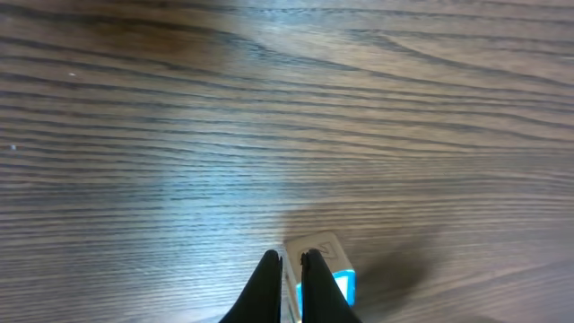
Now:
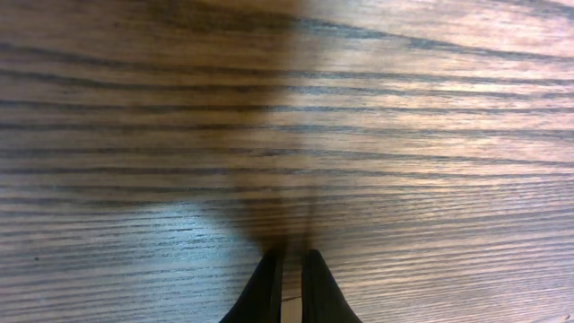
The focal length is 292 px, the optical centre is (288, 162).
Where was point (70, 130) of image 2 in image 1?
[203, 110]
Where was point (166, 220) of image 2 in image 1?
[238, 168]
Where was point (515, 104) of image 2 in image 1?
[427, 107]
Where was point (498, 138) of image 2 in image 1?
[422, 127]
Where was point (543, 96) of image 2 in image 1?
[441, 103]
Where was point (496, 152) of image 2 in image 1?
[422, 135]
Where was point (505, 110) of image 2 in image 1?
[422, 110]
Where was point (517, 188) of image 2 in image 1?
[438, 160]
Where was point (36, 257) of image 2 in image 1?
[159, 190]
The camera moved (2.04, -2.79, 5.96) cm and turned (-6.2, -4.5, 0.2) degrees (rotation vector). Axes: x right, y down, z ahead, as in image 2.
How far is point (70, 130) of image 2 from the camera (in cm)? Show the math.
Same point in image 1: (203, 110)
Lens distortion: small
Without the rotation = (203, 110) rotated by (6.2, 4.5, -0.2) degrees = (225, 78)
Shift in x = 225 - 70 = 155 px
Pixels from centre = 225 - 288 = -63 px
Depth = (focal length * move right - pixels from centre * move ahead) / shift = (292 * 2.04 - (-63) * 5.96) / 155 = (595.68 - (-375.48)) / 155 = 971.16 / 155 = 6.3 cm
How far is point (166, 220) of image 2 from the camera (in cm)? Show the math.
Same point in image 1: (238, 168)
Lens distortion: small
Without the rotation = (238, 168) rotated by (6.2, 4.5, -0.2) degrees = (261, 137)
Shift in x = 261 - 166 = 95 px
Pixels from centre = 261 - 288 = -27 px
Depth = (focal length * move right - pixels from centre * move ahead) / shift = (292 * 2.04 - (-27) * 5.96) / 95 = (595.68 - (-160.92)) / 95 = 756.6 / 95 = 8.0 cm
